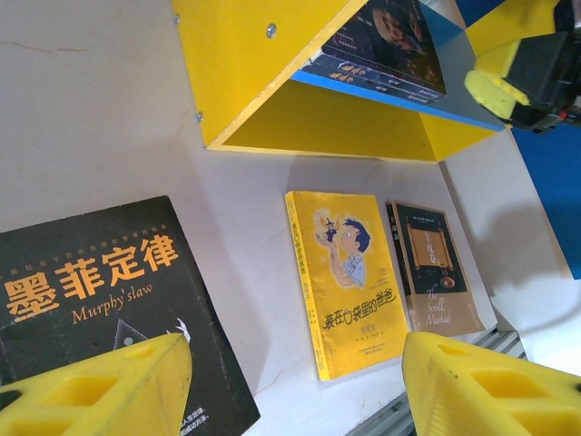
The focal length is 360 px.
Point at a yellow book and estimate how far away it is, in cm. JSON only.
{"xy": [358, 326], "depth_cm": 41.0}
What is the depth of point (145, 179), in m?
0.33
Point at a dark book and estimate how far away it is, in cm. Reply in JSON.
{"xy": [100, 282], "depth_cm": 26.1}
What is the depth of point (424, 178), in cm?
66.7
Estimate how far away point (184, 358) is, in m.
0.09
